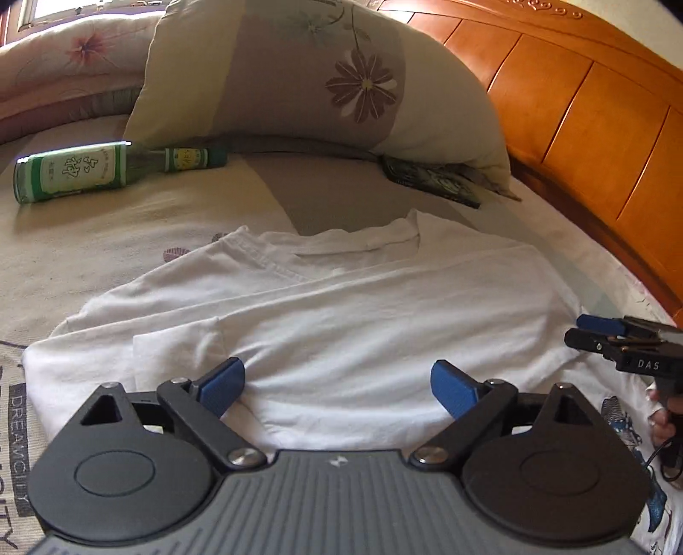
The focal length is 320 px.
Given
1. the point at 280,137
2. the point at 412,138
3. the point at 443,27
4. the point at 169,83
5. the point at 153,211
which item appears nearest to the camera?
the point at 153,211

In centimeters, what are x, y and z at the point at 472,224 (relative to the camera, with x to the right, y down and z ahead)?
(15.4, -7.3, 33.6)

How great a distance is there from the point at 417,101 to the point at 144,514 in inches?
19.32

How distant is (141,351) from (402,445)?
138mm

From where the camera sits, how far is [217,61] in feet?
0.886

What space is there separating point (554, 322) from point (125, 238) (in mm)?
355

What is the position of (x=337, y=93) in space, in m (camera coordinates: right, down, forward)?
(-0.001, -0.242, 0.344)

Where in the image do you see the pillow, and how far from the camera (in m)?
(324, 76), 0.325 m

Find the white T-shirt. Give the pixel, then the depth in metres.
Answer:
(362,316), 0.193 metres

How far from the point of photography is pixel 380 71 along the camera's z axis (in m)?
0.350

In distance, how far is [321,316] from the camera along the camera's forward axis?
18.7 cm

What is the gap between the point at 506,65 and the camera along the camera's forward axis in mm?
676

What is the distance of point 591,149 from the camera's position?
55.0cm

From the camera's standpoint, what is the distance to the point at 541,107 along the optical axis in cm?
63.6

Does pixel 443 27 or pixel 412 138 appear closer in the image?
pixel 412 138

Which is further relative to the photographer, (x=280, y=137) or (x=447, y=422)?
(x=280, y=137)

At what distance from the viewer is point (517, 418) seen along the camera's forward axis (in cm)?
8.3

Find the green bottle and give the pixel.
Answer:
(101, 171)

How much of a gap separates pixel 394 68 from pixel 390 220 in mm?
247

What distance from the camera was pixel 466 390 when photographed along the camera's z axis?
112 mm
